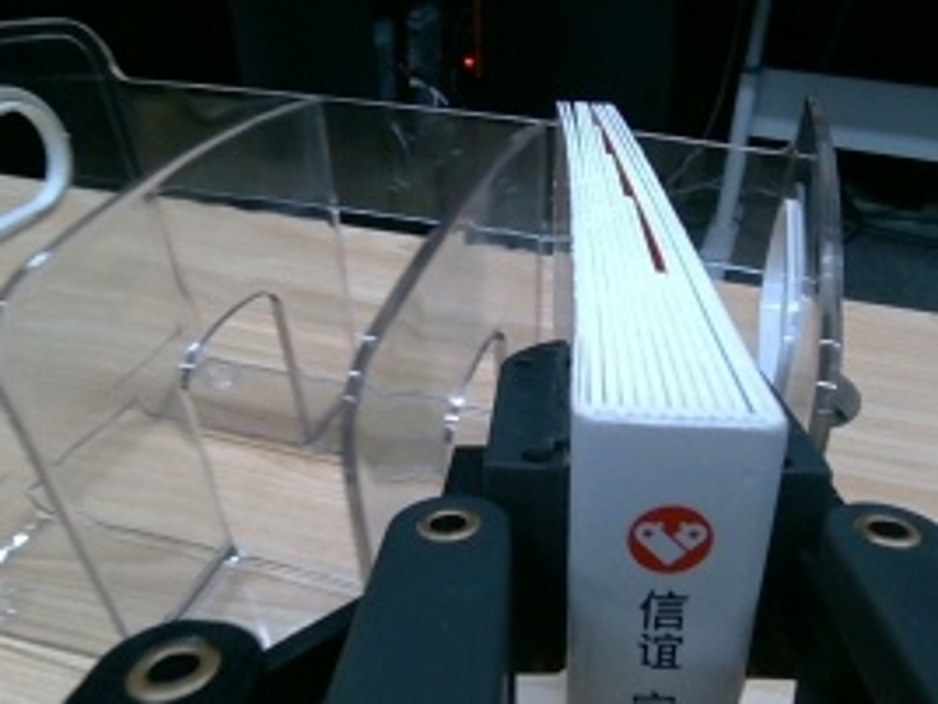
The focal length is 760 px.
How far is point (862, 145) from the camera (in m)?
1.62
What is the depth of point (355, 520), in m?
0.15
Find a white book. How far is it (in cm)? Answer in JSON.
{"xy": [680, 415], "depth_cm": 6.7}
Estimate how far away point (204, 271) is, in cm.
21.5
